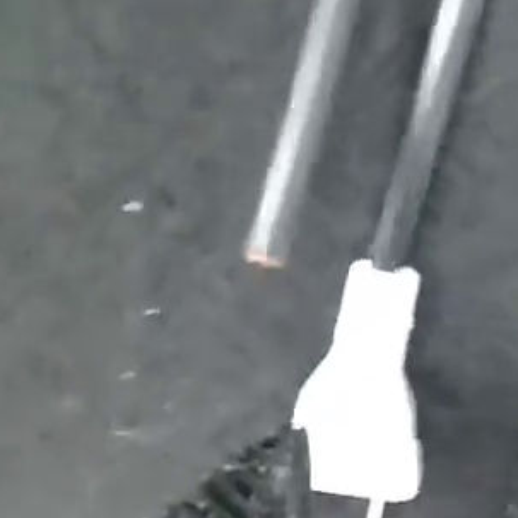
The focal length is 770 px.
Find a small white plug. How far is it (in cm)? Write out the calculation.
Location: (364, 390)
Edges: (355, 262), (357, 496)
Size in the image = √((357 - 355)² + (496 - 262)²) = 234 px
True size ≈ 3.8 cm
Distance from the camera = focal length · true size / size in the image = 770 · 3.8 / 234 = 12.5 cm
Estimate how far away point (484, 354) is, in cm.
12.9
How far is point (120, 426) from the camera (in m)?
0.142
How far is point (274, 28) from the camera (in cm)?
10.5
